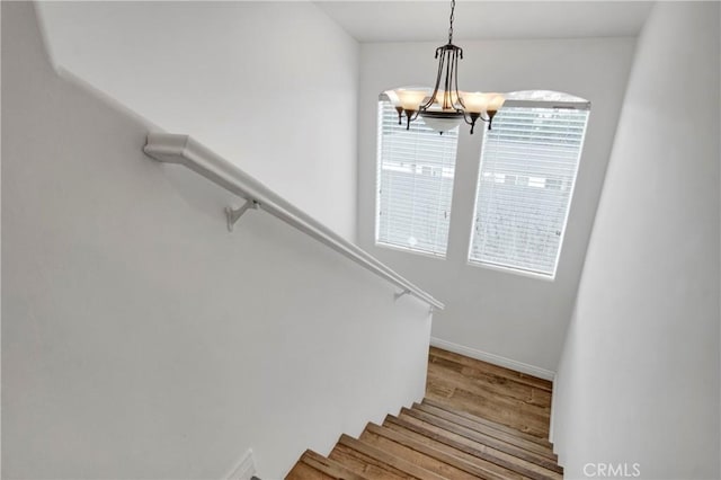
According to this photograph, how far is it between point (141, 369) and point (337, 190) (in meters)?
2.96

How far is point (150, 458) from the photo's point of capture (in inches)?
35.7

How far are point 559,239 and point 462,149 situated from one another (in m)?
1.18

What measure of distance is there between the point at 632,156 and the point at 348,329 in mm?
1750

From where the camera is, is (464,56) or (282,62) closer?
(282,62)

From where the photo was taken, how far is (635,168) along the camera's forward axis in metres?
1.90

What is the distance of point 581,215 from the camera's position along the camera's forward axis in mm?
3248

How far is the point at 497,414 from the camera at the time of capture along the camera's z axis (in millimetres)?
3525

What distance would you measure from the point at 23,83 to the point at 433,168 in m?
3.45

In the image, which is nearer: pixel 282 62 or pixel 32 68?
pixel 32 68

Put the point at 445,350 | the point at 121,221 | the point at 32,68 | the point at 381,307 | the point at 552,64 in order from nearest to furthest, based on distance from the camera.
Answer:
the point at 32,68, the point at 121,221, the point at 381,307, the point at 552,64, the point at 445,350

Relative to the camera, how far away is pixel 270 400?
4.40 feet

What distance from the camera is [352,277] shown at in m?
1.82

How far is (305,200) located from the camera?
10.4 ft

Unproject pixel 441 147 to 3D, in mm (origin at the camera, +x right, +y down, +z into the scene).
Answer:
(757, -874, 3646)

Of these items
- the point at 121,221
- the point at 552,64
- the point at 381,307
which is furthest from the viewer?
the point at 552,64

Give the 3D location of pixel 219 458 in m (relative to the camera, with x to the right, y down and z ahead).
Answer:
(-0.41, 0.64, 1.14)

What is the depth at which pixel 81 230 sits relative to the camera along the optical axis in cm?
67

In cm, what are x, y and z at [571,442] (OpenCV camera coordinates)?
(124, 119, 227)

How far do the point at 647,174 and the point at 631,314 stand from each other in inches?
24.6

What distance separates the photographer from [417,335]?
3043mm

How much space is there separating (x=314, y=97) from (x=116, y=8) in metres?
1.64
